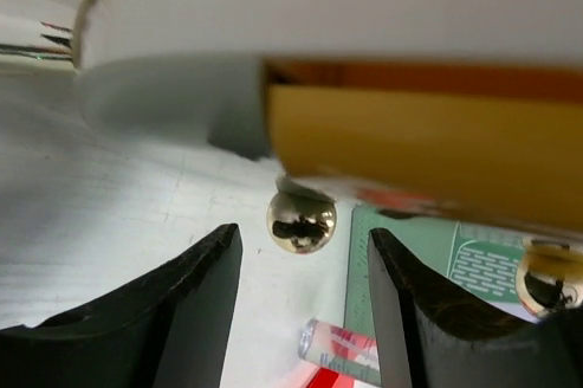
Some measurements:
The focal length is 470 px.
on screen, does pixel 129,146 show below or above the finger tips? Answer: above
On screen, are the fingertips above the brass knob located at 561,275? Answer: yes
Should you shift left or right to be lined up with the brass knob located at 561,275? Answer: right
